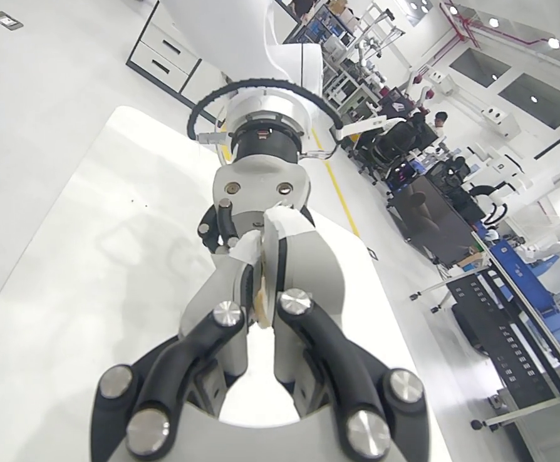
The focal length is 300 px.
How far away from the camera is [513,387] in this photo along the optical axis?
2.328 metres

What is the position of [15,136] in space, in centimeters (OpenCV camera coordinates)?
(-111.9, -40.8, 110.5)

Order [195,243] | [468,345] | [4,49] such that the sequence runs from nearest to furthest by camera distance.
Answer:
[195,243]
[4,49]
[468,345]

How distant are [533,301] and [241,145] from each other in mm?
2892

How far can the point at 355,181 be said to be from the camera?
4.543 metres

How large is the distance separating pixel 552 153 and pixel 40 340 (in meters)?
7.360

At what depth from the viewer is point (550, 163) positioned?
541.0cm

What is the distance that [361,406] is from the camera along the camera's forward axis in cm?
6.5

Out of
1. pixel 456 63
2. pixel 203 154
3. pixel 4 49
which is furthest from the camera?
pixel 456 63

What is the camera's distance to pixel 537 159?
218.94 inches

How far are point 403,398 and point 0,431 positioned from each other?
23.0cm

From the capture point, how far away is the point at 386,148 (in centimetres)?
518.1

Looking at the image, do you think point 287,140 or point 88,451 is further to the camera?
point 287,140

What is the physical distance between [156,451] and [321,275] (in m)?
0.073

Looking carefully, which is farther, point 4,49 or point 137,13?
point 137,13

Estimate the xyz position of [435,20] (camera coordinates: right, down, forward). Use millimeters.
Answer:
(3169, -4262, 6106)

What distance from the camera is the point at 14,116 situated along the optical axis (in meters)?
1.145

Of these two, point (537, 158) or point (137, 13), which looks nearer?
point (137, 13)

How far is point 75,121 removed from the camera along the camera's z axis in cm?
140.6

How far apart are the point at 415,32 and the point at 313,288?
25.709 ft

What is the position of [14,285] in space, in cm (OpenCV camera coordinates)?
(-20.4, 4.3, 20.1)

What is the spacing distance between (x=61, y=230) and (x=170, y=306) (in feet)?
0.412

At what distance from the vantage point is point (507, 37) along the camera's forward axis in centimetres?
600.6
